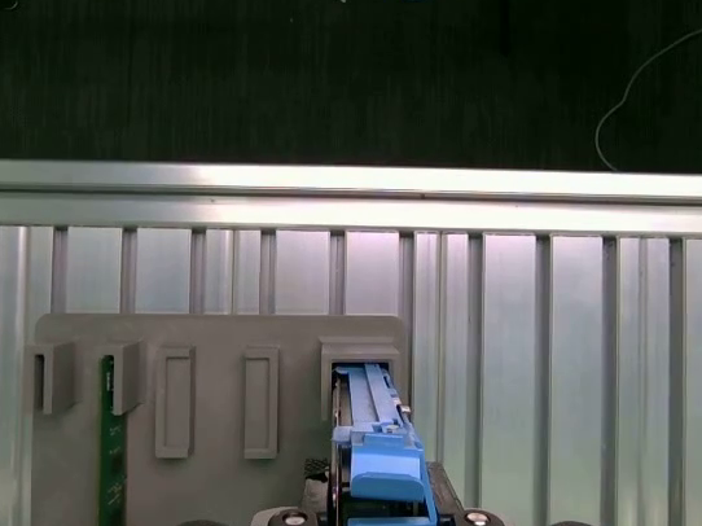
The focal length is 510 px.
### is the point at 670,156 more distant from the lens than the point at 509,315
Options: Yes | No
Yes

